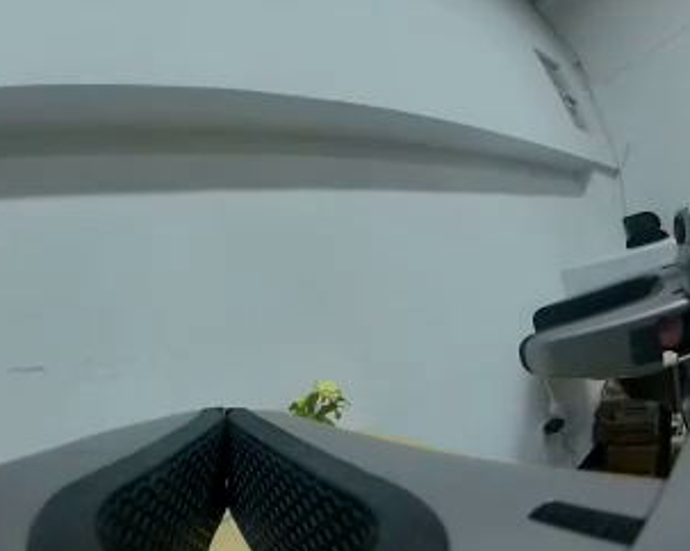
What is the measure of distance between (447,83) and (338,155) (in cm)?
51.6

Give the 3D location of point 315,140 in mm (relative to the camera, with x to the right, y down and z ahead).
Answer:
(-69, -377, 921)

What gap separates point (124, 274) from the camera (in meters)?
0.580

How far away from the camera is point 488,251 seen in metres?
1.293

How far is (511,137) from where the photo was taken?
1303mm

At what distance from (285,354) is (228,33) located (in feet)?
2.471

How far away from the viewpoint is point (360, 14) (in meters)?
0.950

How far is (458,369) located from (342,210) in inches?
23.72

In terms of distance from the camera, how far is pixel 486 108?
1.229 m

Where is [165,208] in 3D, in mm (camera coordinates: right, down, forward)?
(-376, -142, 649)

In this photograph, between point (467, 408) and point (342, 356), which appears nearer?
point (342, 356)

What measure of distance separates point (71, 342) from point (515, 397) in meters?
1.390

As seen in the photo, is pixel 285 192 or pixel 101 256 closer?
pixel 101 256

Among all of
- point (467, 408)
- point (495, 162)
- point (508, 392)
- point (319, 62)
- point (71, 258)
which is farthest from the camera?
point (495, 162)

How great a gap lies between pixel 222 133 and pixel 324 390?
0.631m

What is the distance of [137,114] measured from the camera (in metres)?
0.581

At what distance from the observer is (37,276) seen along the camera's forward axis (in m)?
0.476

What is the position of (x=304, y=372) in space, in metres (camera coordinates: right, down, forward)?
(-0.086, 0.221, 0.780)

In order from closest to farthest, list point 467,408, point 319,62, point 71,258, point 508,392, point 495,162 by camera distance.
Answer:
point 71,258, point 319,62, point 467,408, point 508,392, point 495,162

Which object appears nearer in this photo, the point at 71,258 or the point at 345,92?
the point at 71,258

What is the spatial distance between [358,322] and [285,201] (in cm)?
35.3

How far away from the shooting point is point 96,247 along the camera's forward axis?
0.553 meters

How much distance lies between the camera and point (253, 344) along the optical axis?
0.720 meters
